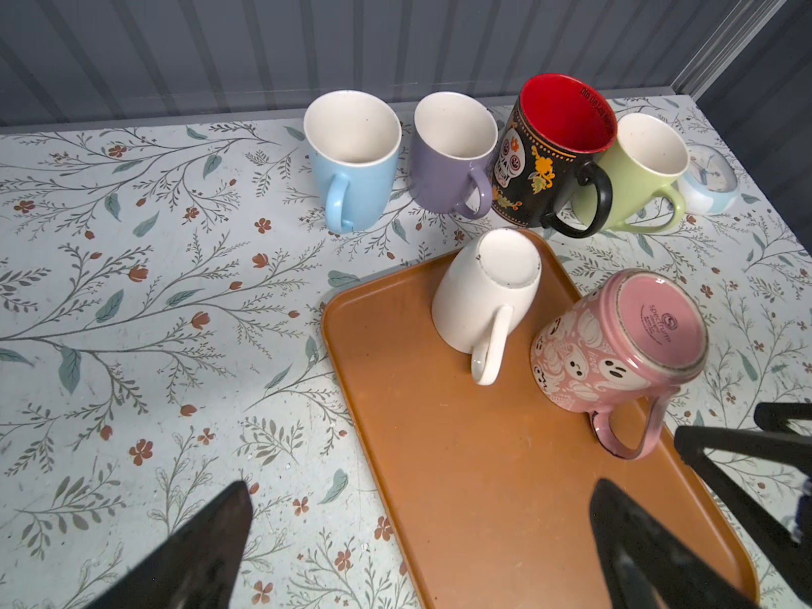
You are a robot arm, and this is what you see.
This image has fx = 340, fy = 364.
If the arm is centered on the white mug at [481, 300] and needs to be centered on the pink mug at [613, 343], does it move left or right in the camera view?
Right
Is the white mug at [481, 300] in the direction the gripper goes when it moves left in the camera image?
No
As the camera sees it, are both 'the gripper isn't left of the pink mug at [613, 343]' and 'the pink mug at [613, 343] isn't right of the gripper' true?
No
